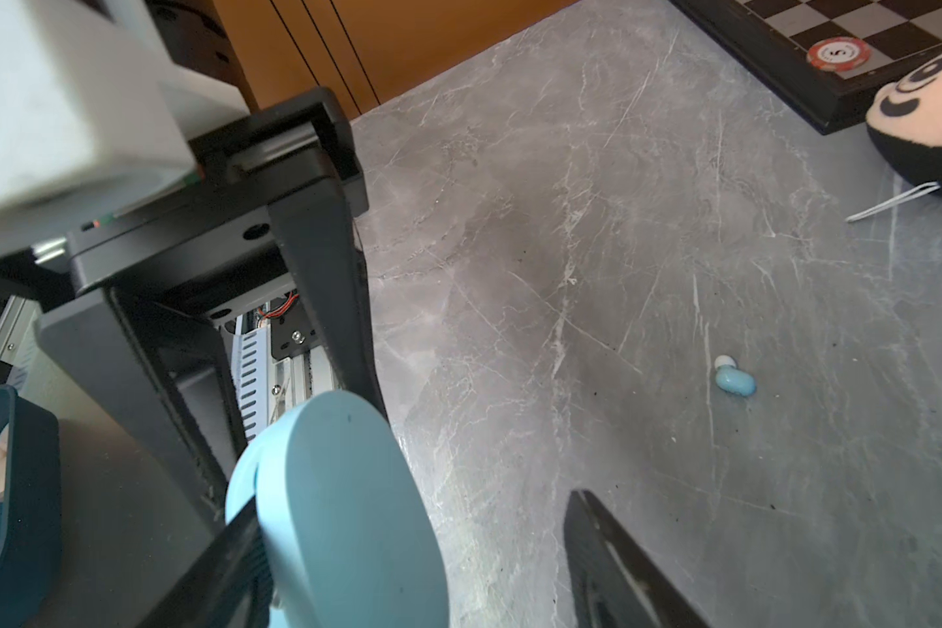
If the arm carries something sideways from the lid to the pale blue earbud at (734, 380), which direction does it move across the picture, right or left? Right.
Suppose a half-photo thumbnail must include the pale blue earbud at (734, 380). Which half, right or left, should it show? Right.
